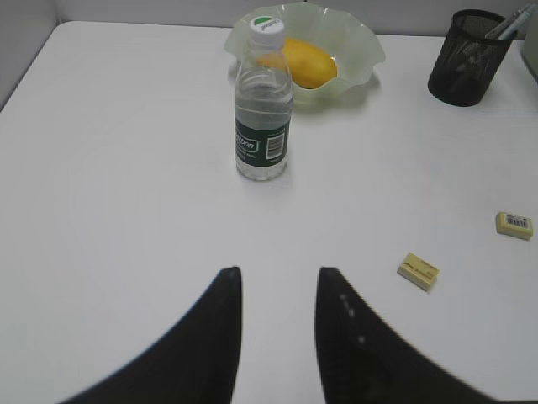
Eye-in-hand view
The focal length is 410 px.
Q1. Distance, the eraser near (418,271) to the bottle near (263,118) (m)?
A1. 0.206

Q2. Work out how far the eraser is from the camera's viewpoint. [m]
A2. 0.391

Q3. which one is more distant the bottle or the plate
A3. plate

